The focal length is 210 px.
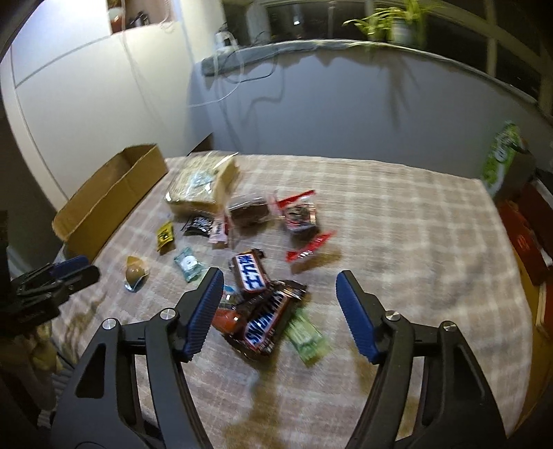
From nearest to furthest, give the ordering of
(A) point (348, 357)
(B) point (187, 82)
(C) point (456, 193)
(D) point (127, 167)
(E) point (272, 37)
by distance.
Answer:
1. (A) point (348, 357)
2. (C) point (456, 193)
3. (D) point (127, 167)
4. (B) point (187, 82)
5. (E) point (272, 37)

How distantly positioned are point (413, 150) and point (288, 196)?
1.995 ft

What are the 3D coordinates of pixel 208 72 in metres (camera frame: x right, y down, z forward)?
(-0.251, -0.531, 0.610)

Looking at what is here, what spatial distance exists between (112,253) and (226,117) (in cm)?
68.8

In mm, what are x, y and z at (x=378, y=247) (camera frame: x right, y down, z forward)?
(107, 31, 207)

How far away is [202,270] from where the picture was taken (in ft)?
0.71

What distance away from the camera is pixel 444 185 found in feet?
0.82

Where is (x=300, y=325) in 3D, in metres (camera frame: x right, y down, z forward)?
(0.018, 0.089, 0.159)

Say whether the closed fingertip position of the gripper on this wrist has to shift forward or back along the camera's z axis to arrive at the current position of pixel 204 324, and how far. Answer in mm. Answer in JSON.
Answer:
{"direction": "back", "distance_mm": 50}

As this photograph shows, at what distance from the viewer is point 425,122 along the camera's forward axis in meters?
0.52

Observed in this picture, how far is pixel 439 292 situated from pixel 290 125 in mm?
701

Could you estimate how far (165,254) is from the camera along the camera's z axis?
0.788 ft

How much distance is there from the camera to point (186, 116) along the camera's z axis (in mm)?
666

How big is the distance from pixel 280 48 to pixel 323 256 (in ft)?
2.10

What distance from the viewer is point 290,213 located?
0.735ft

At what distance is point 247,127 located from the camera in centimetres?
77.1

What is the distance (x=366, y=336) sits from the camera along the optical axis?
67mm

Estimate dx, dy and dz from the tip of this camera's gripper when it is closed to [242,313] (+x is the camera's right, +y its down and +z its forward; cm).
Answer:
(-3.0, 4.1, 3.1)

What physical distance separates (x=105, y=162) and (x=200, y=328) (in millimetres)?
569

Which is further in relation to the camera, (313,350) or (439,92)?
(439,92)

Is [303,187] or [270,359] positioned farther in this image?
[303,187]

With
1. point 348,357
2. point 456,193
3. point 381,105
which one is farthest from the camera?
point 381,105

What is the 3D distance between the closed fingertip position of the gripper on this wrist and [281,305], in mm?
48

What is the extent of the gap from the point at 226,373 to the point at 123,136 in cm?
60.7

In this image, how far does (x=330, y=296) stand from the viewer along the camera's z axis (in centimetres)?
18.0

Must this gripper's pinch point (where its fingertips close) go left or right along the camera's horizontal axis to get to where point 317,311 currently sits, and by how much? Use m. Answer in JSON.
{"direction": "right", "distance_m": 0.033}

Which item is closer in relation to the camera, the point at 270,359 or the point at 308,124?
the point at 270,359
